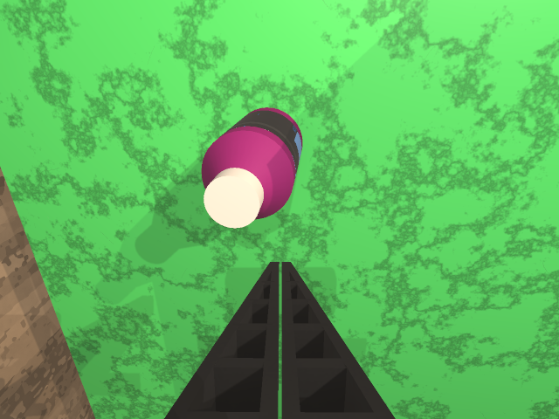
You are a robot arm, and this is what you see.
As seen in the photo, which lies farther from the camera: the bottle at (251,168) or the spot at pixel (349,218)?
Farther: the spot at pixel (349,218)
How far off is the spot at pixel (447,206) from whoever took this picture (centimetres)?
Depth: 29.3 cm.
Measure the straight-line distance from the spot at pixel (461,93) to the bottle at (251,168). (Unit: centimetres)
Roughly 18.0 cm.
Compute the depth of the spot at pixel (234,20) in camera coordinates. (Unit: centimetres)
Close to 25.1 cm.
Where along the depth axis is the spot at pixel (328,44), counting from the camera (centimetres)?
Roughly 25.0 cm from the viewpoint.
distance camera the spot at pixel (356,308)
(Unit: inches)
Around 13.9 in.
